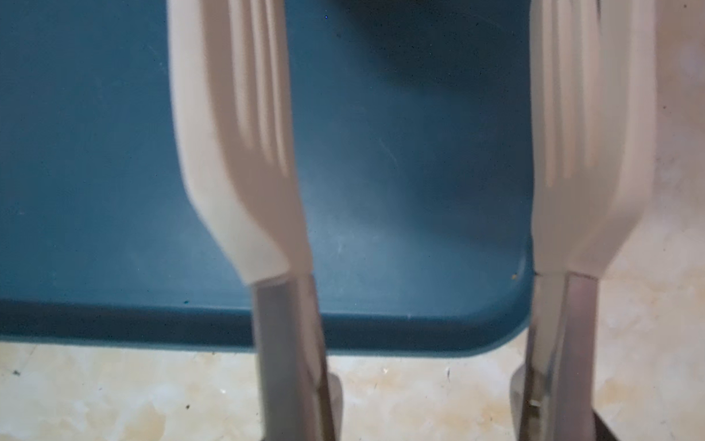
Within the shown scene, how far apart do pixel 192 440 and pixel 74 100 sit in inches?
5.47

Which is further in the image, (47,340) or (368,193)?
(47,340)

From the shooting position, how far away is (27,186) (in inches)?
6.38

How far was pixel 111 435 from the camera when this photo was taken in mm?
201

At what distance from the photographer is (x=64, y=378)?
0.19m

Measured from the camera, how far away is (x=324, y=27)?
127mm

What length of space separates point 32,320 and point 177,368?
52 mm

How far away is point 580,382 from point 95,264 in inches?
6.71

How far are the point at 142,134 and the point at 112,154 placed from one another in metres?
0.01

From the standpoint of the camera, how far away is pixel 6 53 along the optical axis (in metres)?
0.15

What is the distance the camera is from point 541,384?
0.07m

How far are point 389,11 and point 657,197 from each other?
0.12m

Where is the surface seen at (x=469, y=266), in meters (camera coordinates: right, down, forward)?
(0.047, 0.017, 0.148)

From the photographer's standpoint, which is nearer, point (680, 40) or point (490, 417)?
point (680, 40)

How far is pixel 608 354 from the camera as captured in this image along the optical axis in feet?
0.51

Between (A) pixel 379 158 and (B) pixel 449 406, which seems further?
(B) pixel 449 406

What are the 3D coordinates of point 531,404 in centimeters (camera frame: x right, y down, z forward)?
(3.3, 3.2, 7.0)

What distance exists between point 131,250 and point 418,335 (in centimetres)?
11.2

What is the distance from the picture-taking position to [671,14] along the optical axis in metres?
0.11

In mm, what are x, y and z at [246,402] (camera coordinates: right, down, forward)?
(-43, 72, 187)

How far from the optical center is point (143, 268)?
6.58 inches
